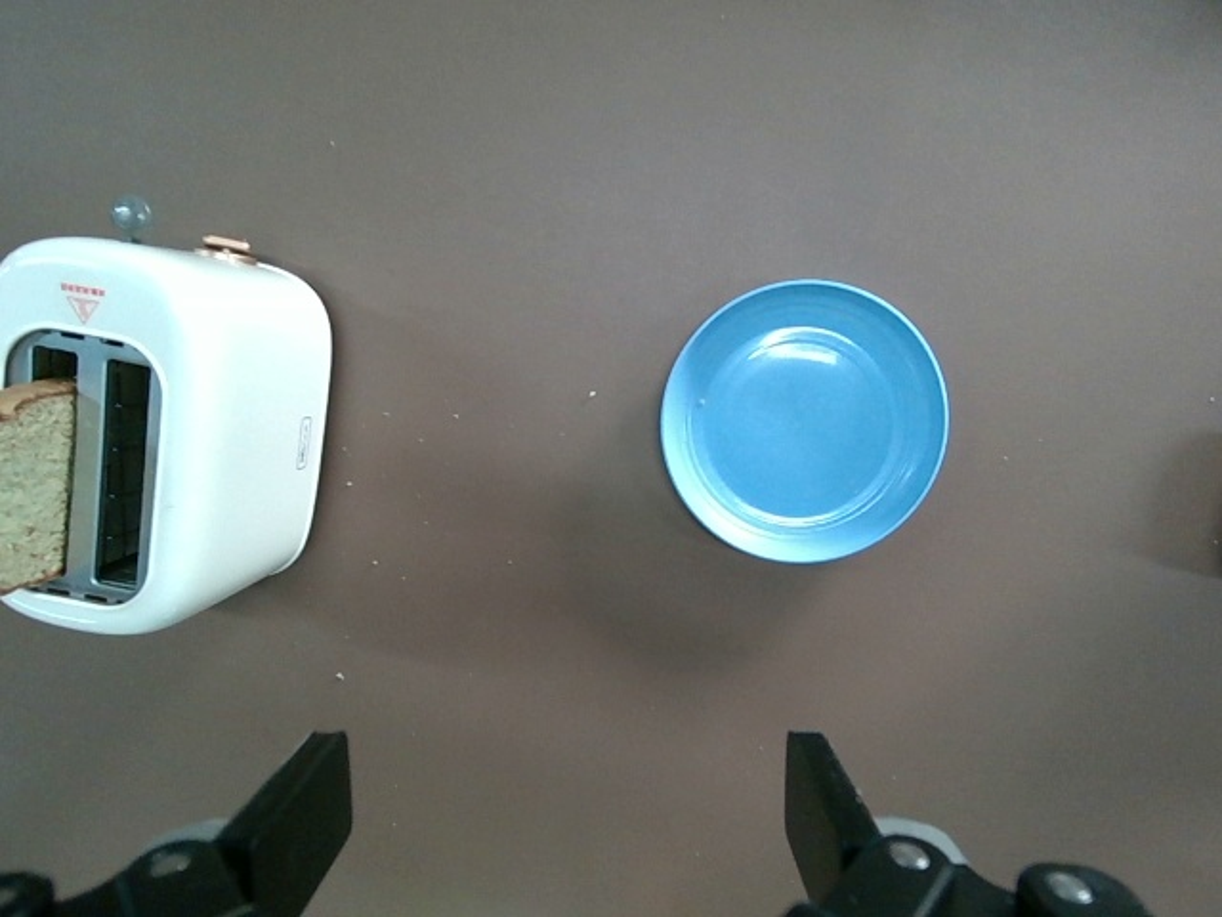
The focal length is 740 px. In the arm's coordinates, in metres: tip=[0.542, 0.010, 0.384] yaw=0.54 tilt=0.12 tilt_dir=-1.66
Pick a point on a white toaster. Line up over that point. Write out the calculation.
White toaster: at (197, 352)
Spot straight below the gripper: (641, 452)
Error right in the image: about -0.232 m
Error up in the image: about 0.083 m
Image right, in the arm's axes = (cos(yaw), sin(yaw)) = (cos(0.54), sin(0.54)) = (0.858, 0.514)
Image up, in the arm's axes = (-sin(yaw), cos(yaw)) = (-0.514, 0.858)
Move = error right * image right + error up * image up = -0.232 * (0.858, 0.514) + 0.083 * (-0.514, 0.858) = (-0.242, -0.048) m
Goal = tip + move = (0.542, 0.010) + (-0.242, -0.048) = (0.300, -0.038) m
Distance to move = sqrt((-0.242)^2 + (-0.048)^2) = 0.247 m
Lined up to begin with (within 0.02 m)? 0.247 >= 0.02, so no
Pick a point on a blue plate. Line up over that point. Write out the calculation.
Blue plate: at (804, 402)
Spot straight below the gripper: (641, 452)
Error right in the image: about 0.118 m
Error up in the image: about 0.037 m
Image right, in the arm's axes = (cos(yaw), sin(yaw)) = (cos(0.54), sin(0.54)) = (0.858, 0.514)
Image up, in the arm's axes = (-sin(yaw), cos(yaw)) = (-0.514, 0.858)
Move = error right * image right + error up * image up = 0.118 * (0.858, 0.514) + 0.037 * (-0.514, 0.858) = (0.082, 0.092) m
Goal = tip + move = (0.542, 0.010) + (0.082, 0.092) = (0.624, 0.102) m
Distance to move = sqrt(0.082^2 + 0.092^2) = 0.123 m
Lined up to begin with (within 0.02 m)? 0.123 >= 0.02, so no
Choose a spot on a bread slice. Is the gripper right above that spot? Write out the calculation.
Bread slice: at (35, 409)
Spot straight below the gripper: (641, 452)
Error right in the image: about -0.304 m
Error up in the image: about 0.056 m
Image right, in the arm's axes = (cos(yaw), sin(yaw)) = (cos(0.54), sin(0.54)) = (0.858, 0.514)
Image up, in the arm's axes = (-sin(yaw), cos(yaw)) = (-0.514, 0.858)
Move = error right * image right + error up * image up = -0.304 * (0.858, 0.514) + 0.056 * (-0.514, 0.858) = (-0.290, -0.108) m
Goal = tip + move = (0.542, 0.010) + (-0.290, -0.108) = (0.252, -0.098) m
Distance to move = sqrt((-0.290)^2 + (-0.108)^2) = 0.309 m
Lined up (within 0.02 m)? 0.309 >= 0.02, so no
